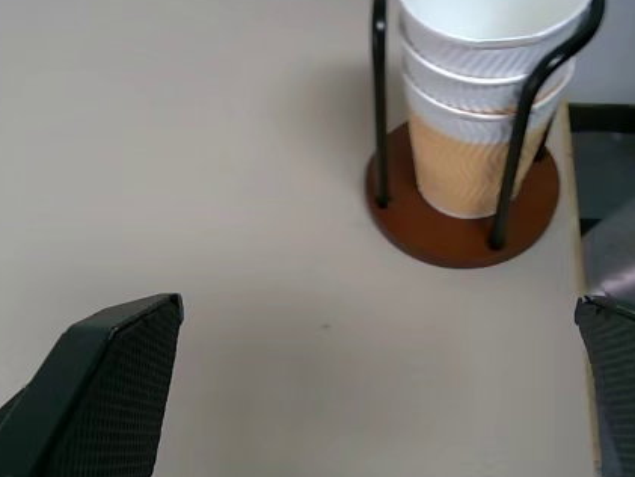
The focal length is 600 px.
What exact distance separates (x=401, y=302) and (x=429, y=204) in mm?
56

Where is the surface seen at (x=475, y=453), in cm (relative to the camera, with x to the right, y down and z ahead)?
(7.1, 9.6, 25.9)

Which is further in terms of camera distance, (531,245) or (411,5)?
(531,245)

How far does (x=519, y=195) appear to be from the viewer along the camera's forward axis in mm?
318

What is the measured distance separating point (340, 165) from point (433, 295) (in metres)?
0.099

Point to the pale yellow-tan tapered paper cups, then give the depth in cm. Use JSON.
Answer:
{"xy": [484, 71], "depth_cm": 21.8}

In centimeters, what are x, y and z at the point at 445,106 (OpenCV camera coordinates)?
(5.1, -5.2, 23.7)

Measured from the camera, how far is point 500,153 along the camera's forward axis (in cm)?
25.3

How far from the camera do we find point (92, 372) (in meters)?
0.069

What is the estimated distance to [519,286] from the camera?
0.300m

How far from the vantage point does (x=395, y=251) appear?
31.9cm

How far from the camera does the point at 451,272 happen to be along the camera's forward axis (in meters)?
0.309

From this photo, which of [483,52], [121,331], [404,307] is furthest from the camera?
[404,307]

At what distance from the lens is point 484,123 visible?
0.236 meters

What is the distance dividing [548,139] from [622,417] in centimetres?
27.7

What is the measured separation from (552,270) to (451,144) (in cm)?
9.6

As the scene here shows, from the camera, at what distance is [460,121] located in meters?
0.241

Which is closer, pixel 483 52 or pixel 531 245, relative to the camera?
pixel 483 52
